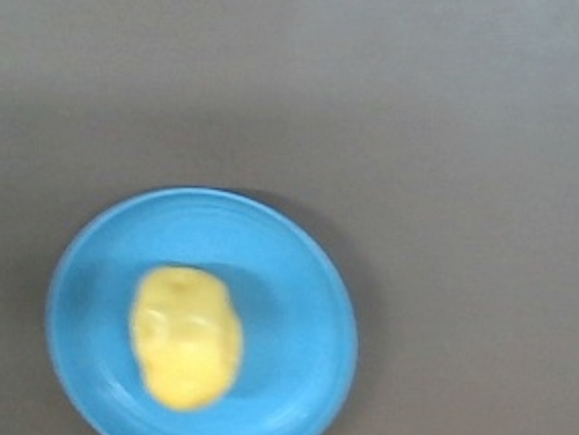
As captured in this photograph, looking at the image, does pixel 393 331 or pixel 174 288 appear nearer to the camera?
pixel 174 288

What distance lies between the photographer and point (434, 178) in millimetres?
496

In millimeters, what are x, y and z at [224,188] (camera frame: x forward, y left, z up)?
(515, 41, 17)

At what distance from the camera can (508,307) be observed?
505 mm

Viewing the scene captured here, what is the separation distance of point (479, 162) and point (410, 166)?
0.141 feet

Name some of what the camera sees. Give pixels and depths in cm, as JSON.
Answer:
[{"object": "yellow potato", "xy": [185, 337], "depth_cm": 47.8}, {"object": "flat light-blue plate", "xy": [287, 372], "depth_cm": 52.7}]

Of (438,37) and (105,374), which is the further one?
(105,374)

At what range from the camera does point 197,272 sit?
1.632 feet

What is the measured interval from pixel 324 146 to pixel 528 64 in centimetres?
13.2

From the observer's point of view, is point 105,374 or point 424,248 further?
point 105,374

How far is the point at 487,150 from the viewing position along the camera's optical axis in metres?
0.489

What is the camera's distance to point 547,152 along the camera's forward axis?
0.484m

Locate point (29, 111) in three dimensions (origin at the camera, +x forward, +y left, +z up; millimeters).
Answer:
(522, 162, 65)

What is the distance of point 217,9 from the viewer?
495 millimetres

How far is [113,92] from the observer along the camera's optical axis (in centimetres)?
51.3

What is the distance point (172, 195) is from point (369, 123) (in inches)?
5.13

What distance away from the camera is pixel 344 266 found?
1.688 feet

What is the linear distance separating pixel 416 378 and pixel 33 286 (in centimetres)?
26.6
